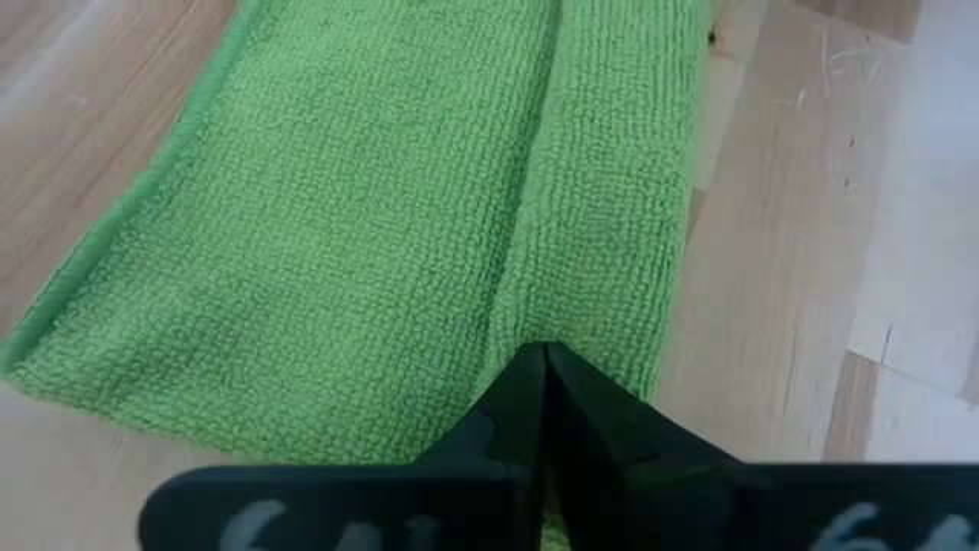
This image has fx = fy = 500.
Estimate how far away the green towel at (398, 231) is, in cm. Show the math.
Actual span: about 13.3 cm
Edge pixels: (89, 231), (683, 231)
Apparent span = 683 - 89 = 594 px
Depth = focal length * actual span / apparent span = 500 * 13.3 / 594 = 11.2 cm
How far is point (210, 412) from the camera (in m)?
0.100
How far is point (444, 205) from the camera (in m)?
0.118
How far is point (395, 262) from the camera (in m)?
0.113
